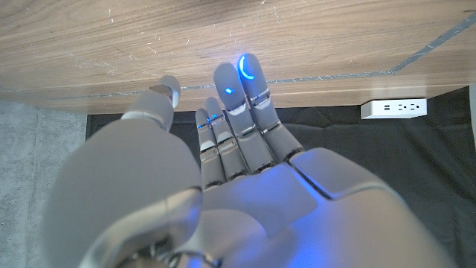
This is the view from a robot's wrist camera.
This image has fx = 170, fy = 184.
- Not the length, the width: how wide is the white power strip?
- 5.1 cm, roughly.
